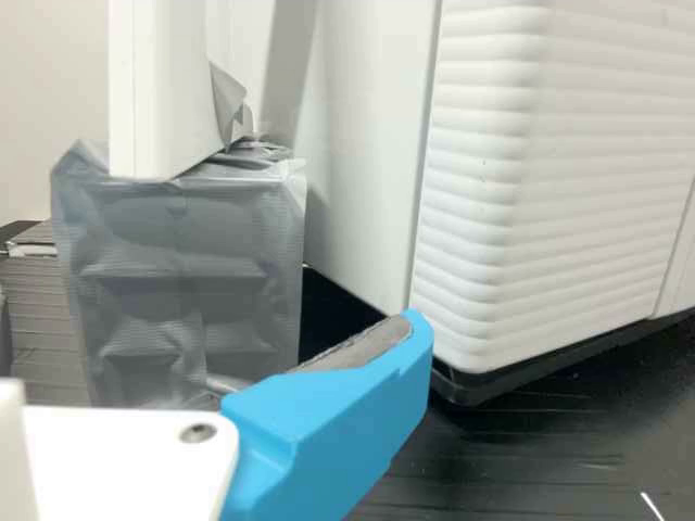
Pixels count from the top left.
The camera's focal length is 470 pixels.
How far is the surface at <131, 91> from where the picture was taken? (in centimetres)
15.6 centimeters
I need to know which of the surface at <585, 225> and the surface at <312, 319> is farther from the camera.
The surface at <312, 319>
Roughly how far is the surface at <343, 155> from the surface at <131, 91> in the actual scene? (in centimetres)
10.4 centimeters
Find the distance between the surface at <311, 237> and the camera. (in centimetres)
27.9 centimeters
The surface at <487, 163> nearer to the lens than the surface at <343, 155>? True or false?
True
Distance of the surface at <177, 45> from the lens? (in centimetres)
16.5 centimeters
